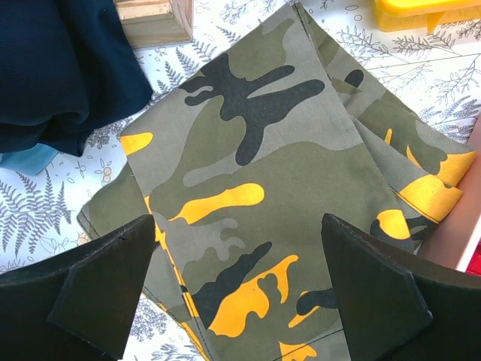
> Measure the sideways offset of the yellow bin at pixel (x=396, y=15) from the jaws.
right 11.2 centimetres
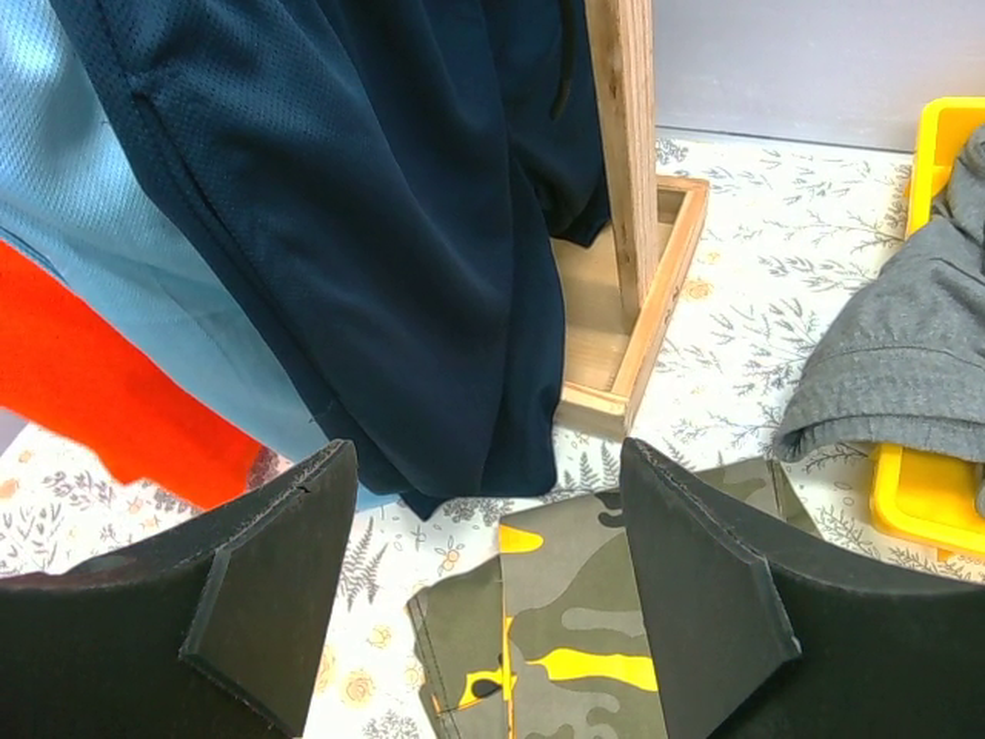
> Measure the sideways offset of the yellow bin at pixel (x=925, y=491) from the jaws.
right 29.8 centimetres
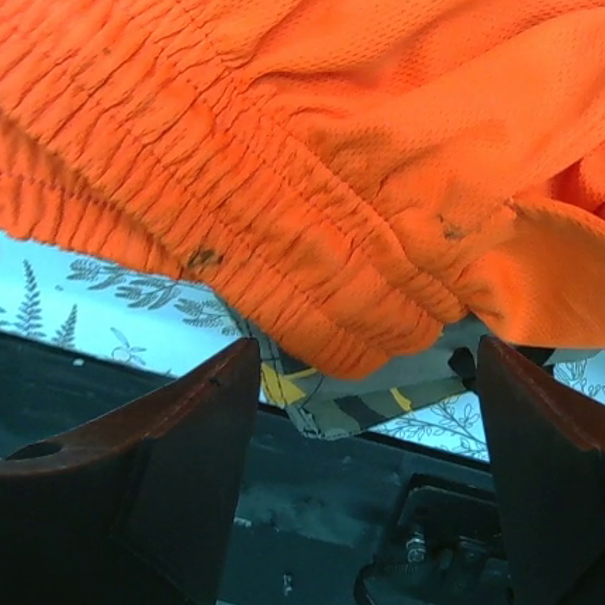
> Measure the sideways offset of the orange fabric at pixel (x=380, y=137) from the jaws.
right 0.3 centimetres
